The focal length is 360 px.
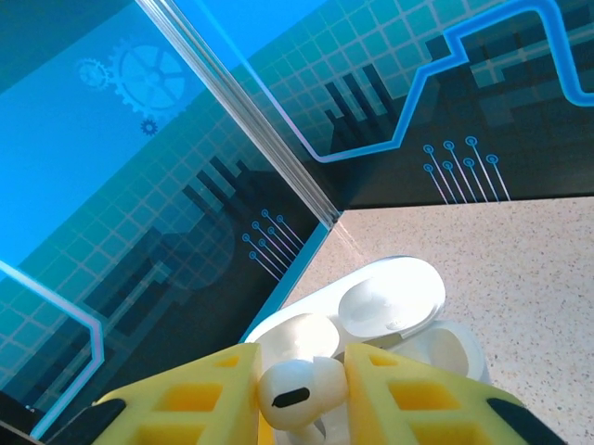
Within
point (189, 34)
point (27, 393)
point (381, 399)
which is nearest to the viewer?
point (381, 399)

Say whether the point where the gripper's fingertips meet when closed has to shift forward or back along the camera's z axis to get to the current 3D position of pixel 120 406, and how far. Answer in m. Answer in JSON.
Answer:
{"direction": "back", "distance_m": 0.032}

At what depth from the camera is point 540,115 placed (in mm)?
467

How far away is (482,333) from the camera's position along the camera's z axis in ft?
1.52

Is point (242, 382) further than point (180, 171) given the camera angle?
No

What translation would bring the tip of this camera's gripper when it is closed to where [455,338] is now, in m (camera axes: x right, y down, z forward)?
(0.040, -0.005, 0.001)

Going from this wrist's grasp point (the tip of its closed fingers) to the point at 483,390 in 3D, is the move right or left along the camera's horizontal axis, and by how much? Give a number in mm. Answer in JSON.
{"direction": "right", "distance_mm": 32}

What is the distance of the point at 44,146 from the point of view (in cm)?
58.2

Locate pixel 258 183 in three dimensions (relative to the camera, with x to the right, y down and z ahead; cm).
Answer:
(-9.0, -9.8, 82.7)

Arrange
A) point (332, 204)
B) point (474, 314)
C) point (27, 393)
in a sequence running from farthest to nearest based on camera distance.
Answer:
point (332, 204) → point (27, 393) → point (474, 314)

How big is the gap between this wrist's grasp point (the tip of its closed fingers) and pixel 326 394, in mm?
13

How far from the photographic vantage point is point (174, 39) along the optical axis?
69.7 centimetres

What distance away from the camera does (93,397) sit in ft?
2.04

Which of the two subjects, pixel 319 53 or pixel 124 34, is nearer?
pixel 319 53

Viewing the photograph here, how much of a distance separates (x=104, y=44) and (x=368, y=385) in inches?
29.69

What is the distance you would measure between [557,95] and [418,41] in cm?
18.5

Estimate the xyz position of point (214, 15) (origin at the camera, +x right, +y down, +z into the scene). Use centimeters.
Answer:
(-15.1, -38.3, 65.4)

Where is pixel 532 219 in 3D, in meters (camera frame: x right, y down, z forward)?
(0.350, -0.010, 0.539)

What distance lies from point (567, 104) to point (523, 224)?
0.587 feet

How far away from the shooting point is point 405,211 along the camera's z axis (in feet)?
2.42

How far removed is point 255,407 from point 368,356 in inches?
1.09

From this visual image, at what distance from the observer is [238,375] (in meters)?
0.07

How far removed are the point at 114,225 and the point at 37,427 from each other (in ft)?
1.12

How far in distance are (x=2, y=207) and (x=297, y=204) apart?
568 mm

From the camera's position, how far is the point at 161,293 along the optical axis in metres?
0.69

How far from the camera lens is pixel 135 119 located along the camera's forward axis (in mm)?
667

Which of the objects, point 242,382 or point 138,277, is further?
point 138,277
